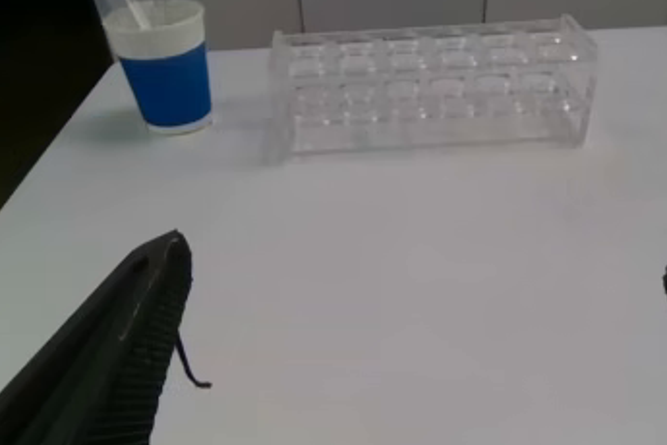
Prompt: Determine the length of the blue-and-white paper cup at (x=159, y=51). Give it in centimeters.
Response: 10.4 cm

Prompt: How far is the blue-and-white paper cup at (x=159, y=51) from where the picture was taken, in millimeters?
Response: 474 mm

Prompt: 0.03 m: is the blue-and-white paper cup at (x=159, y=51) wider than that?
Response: yes

